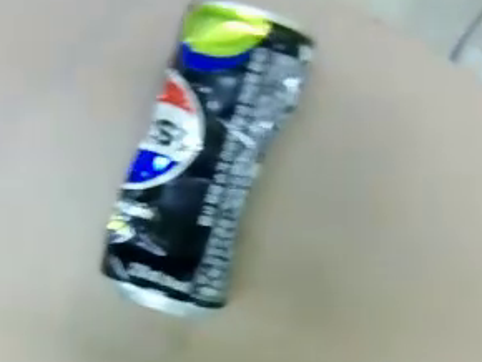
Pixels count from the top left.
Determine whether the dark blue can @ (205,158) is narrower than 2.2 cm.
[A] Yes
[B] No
[B]
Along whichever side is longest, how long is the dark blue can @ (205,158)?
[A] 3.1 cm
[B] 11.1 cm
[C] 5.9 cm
[B]
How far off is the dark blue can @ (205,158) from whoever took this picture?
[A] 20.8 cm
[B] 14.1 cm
[A]
